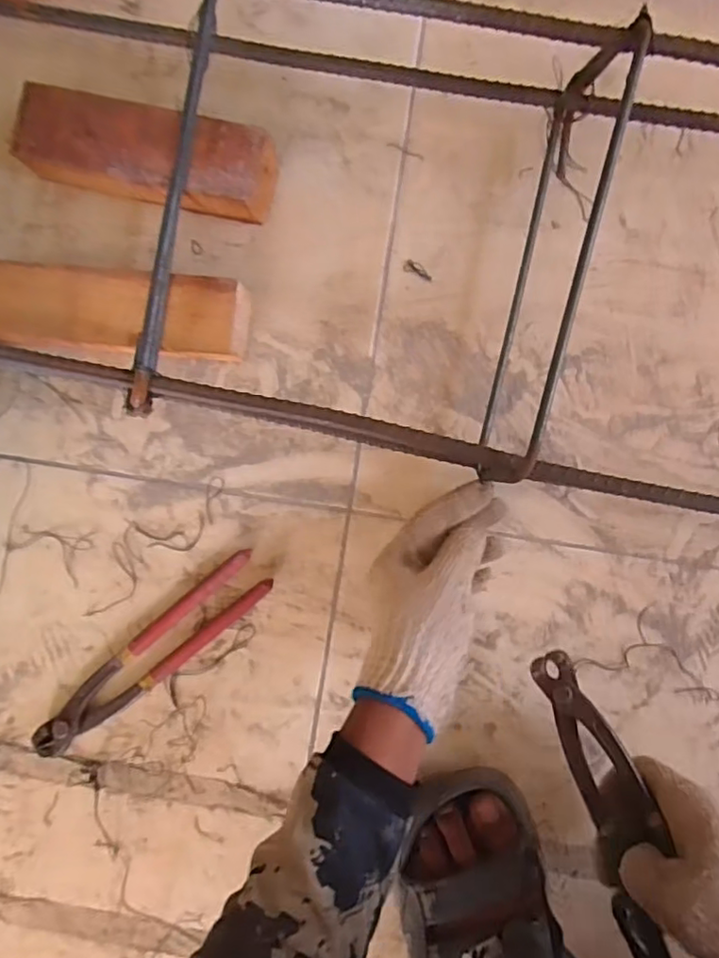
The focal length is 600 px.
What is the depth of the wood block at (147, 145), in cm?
48.1
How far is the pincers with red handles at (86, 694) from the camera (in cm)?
48.1
